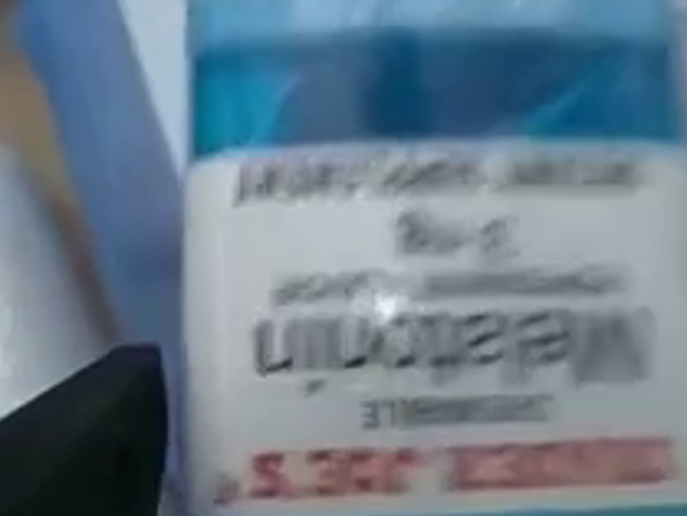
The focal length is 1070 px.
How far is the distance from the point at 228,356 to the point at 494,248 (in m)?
0.024

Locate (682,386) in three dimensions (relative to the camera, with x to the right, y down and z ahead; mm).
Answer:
(28, 10, 88)

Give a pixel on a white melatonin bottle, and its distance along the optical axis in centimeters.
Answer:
(445, 310), 8.7 centimeters

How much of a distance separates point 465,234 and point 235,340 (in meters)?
0.021

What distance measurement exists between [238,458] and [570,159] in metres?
0.037

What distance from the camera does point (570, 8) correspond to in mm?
93

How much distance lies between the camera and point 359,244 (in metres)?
0.088

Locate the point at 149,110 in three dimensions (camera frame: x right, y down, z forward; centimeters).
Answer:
(-2.5, -1.9, 13.4)

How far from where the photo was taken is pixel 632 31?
0.306ft

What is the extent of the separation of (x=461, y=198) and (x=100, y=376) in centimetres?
3.7

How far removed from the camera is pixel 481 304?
3.42 inches

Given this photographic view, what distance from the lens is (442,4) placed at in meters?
0.093

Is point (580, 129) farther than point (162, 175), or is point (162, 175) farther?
point (162, 175)

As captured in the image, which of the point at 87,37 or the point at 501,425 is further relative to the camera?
the point at 87,37

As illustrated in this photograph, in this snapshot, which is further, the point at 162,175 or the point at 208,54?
the point at 162,175

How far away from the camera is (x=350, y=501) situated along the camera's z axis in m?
0.084

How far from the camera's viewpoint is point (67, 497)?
0.079 metres

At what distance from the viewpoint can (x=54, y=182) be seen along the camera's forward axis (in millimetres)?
174
